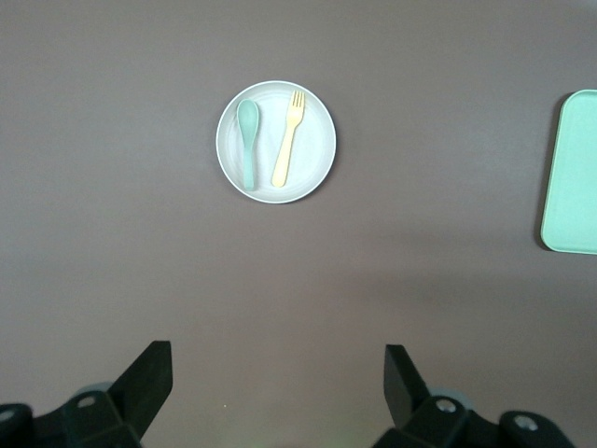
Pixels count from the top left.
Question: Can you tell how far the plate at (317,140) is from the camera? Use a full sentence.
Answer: The distance from the camera to the plate at (317,140) is 61.4 centimetres.

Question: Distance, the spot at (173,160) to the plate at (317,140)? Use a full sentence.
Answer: The vector from the spot at (173,160) to the plate at (317,140) has a length of 25.5 centimetres.

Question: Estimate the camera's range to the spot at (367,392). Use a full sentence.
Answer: In camera coordinates, the spot at (367,392) has a depth of 67.0 centimetres.

